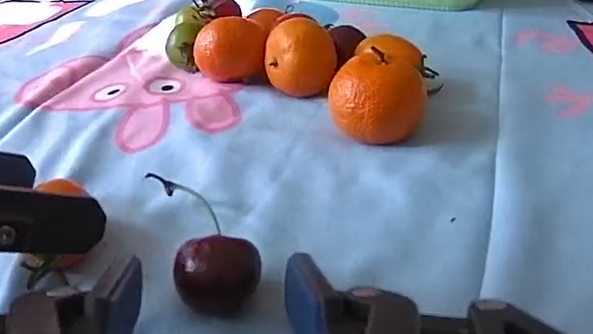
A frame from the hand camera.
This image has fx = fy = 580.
depth of the dark round fruit at (217,271): 6.1 inches
the dark round fruit at (217,271) physical width: 1.0 inches
